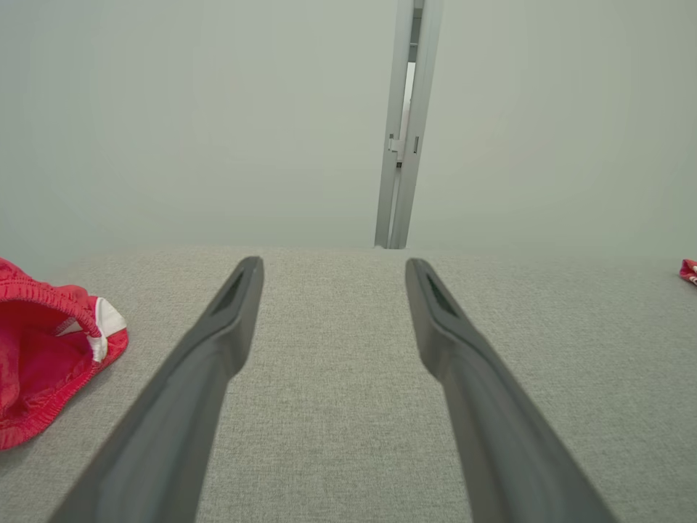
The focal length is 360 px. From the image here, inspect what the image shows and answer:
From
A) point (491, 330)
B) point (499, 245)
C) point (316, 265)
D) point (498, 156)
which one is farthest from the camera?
point (499, 245)

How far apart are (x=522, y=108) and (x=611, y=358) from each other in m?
0.602

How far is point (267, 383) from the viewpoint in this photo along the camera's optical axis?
0.286m

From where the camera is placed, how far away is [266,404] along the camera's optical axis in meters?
0.268

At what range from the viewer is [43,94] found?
0.662m

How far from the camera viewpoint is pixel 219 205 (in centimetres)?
80.4

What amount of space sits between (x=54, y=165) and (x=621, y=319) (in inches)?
41.35

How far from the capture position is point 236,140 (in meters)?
0.744

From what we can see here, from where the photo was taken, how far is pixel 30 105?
0.668m

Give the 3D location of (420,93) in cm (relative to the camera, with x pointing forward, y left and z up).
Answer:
(73.2, -14.8, 35.0)

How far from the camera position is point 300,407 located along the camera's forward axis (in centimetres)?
26.9

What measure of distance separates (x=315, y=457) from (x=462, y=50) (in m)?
0.764

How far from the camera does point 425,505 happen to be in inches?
8.68

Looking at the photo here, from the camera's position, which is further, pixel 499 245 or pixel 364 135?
pixel 499 245

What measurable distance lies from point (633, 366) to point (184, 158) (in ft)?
2.676

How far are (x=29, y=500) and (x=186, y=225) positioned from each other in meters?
0.694

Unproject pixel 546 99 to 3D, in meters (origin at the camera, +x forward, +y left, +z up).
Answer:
(0.755, -0.416, 0.343)

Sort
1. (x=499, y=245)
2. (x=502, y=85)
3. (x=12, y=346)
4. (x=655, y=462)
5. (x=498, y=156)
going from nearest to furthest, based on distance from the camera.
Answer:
(x=12, y=346) < (x=655, y=462) < (x=502, y=85) < (x=498, y=156) < (x=499, y=245)

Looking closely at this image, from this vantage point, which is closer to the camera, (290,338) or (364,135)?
(290,338)

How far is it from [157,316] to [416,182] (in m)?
0.628

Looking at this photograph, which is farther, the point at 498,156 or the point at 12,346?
the point at 498,156

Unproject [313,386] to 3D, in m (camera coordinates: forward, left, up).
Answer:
(0.286, 0.029, -0.101)

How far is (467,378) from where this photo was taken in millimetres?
78
